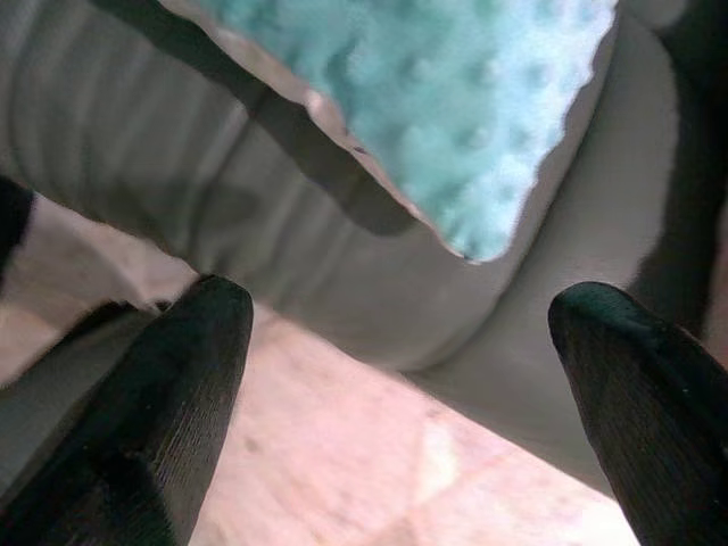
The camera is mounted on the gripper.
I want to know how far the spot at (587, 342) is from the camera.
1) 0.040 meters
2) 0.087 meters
2)
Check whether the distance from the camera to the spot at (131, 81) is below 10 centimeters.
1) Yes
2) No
2)
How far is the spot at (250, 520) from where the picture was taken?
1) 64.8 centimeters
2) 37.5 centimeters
1)
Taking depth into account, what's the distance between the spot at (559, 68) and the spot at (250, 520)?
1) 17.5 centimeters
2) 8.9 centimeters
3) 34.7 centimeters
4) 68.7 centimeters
4)
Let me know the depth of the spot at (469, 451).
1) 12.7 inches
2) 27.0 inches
2)
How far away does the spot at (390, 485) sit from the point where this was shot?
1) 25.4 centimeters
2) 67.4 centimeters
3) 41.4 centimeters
2)
